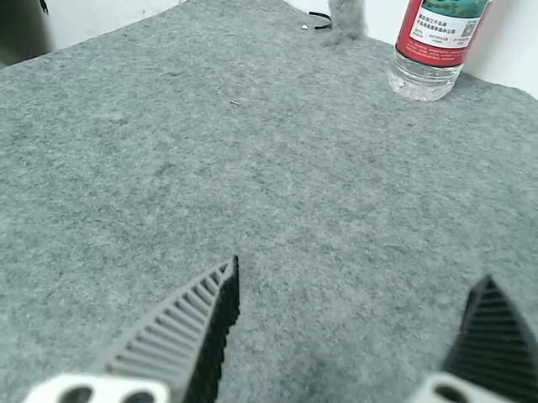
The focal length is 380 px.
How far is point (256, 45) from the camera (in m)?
0.400
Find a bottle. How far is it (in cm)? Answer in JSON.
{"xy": [438, 29], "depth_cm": 30.3}
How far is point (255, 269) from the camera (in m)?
0.220
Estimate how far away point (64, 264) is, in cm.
21.4
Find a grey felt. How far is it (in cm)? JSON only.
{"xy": [365, 203], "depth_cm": 26.0}
